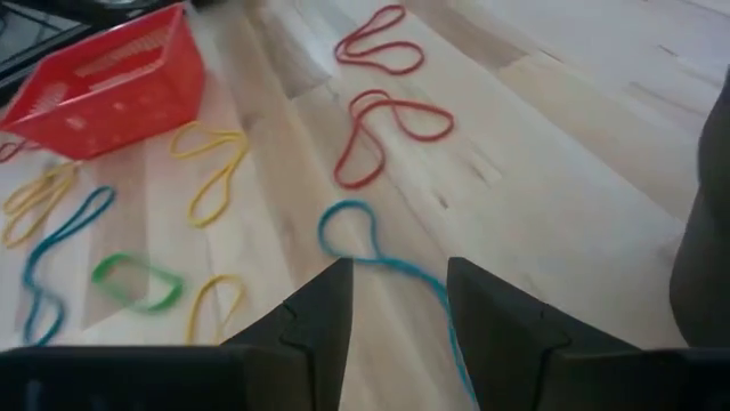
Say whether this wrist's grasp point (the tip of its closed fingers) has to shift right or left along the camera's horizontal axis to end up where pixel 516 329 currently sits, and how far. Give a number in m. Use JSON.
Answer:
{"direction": "right", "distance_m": 0.017}

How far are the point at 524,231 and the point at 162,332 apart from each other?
0.205 m

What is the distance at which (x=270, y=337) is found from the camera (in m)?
0.061

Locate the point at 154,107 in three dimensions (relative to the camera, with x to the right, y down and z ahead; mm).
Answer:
(-176, -83, 304)

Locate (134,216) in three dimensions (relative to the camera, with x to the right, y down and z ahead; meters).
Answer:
(-0.173, 0.006, 0.273)

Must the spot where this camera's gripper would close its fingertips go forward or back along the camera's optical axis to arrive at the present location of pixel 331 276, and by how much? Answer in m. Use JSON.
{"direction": "back", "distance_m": 0.019}

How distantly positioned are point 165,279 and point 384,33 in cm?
25.7

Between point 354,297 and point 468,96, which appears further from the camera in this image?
point 468,96

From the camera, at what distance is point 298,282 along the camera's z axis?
0.668 feet

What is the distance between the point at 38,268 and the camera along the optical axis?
0.883 feet

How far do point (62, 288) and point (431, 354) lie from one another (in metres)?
0.253

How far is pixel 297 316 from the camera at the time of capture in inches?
2.70

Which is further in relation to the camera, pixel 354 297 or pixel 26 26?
pixel 26 26

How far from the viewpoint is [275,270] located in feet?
0.697

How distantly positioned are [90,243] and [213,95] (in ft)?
0.527

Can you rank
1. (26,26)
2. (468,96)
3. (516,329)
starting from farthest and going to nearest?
(26,26)
(468,96)
(516,329)

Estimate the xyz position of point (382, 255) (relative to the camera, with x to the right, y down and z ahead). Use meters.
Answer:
(0.008, 0.025, 0.199)

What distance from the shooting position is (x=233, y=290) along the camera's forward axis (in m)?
0.212

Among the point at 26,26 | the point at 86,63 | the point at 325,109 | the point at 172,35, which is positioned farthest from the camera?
the point at 26,26

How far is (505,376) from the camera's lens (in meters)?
0.072

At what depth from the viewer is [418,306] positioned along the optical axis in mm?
178

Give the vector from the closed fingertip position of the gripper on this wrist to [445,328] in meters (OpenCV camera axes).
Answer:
(0.025, 0.036, 0.060)

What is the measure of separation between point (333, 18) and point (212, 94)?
0.137 meters

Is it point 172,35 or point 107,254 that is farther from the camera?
point 172,35

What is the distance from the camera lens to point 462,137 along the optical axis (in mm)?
230

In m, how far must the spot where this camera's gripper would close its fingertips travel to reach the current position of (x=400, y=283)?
0.080

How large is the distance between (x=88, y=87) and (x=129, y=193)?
0.167 m
